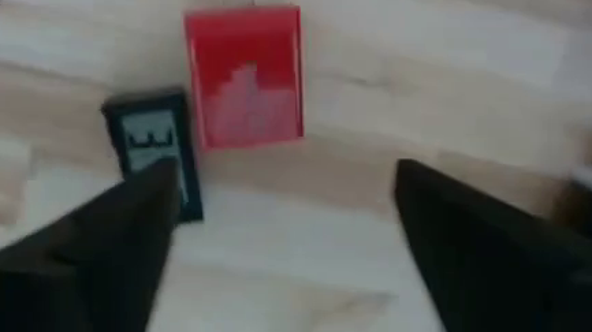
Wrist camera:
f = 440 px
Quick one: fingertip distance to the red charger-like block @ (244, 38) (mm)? 69
